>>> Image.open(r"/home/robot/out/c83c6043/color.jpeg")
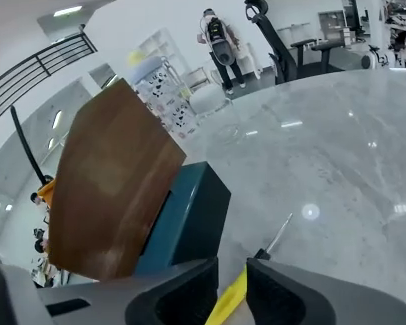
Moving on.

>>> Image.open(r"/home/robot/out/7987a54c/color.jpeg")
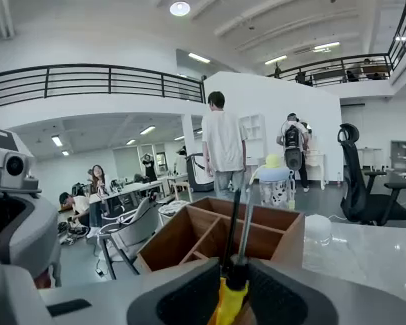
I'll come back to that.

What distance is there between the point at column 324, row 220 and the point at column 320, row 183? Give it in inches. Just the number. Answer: 141.9
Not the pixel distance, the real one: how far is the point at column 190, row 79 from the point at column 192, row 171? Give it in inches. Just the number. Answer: 120.2
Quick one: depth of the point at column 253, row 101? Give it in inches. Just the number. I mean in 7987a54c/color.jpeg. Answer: 151.9
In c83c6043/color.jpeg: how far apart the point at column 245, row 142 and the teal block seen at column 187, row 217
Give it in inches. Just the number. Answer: 7.6
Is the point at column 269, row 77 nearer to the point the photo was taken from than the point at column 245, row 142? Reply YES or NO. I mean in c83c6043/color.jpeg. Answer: NO.
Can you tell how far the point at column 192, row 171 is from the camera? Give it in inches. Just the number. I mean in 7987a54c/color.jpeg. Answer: 157.2
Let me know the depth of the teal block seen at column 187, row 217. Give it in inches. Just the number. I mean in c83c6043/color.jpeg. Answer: 5.2
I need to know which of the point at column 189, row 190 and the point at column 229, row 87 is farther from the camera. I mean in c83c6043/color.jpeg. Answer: point at column 229, row 87
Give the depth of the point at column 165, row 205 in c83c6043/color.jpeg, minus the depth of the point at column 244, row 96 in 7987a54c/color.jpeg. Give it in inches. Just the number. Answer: -152.0
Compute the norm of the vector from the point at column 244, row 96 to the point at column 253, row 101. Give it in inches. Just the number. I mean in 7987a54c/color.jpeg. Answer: 12.8
